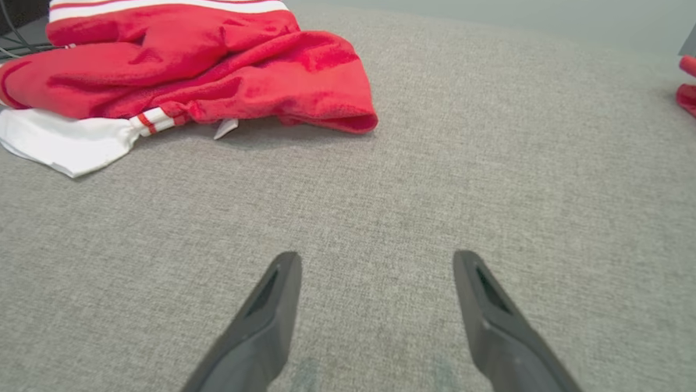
Question: Please report the distance between the lens and pixel (310, 155). Roughly is fine. Reply in plain English.
Answer: About 207 mm.

Question: Where along the depth axis is pixel (395, 306), counting from the camera? Roughly is fine. Reply in plain English.
Answer: It's 145 mm away.

Question: How far does pixel (448, 184) lie from the point of view of this shot? Roughly is fine. Reply in plain English.
Answer: 186 mm or so.

